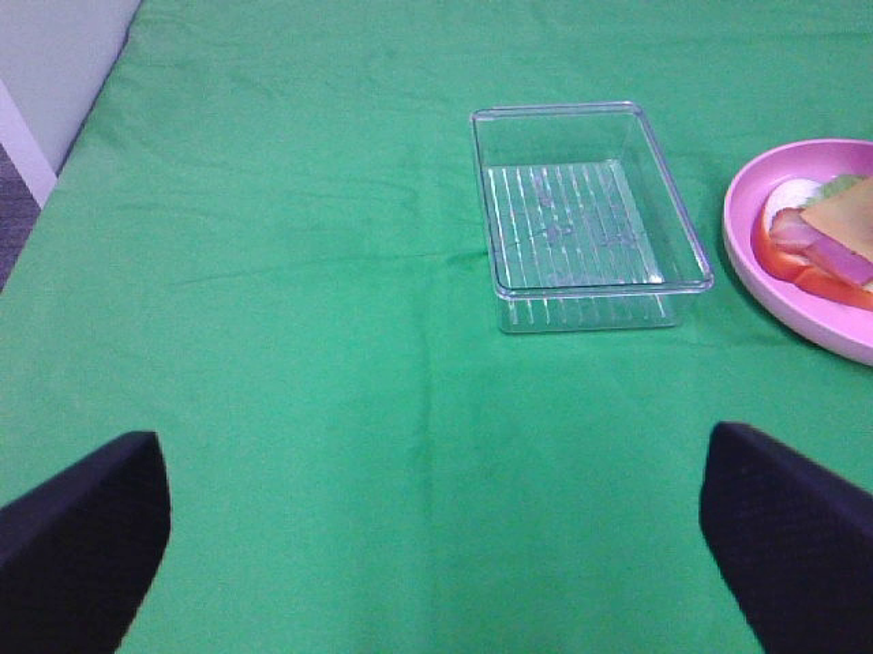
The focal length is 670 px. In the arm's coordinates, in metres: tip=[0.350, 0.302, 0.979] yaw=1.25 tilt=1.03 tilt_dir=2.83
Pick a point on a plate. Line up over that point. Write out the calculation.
Plate: pixel (840, 327)
Where the gripper would land: below the picture
Offset right in the picture ≈ 0.265 m
Offset up in the picture ≈ 0.205 m
Picture right, in the arm's axes = (cos(yaw), sin(yaw)) = (cos(1.25), sin(1.25)) = (0.315, 0.949)
Picture up, in the arm's axes = (-sin(yaw), cos(yaw)) = (-0.949, 0.315)
Move = offset right × picture right + offset up × picture up = 0.265 × (0.315, 0.949) + 0.205 × (-0.949, 0.315) = (-0.111, 0.316) m
Target = tip + move = (0.350, 0.302) + (-0.111, 0.316) = (0.239, 0.618) m
Distance to move = √((-0.111)² + 0.316²) = 0.335 m
Lined up to begin with (within 0.02 m)? 0.335 ≥ 0.02, so no
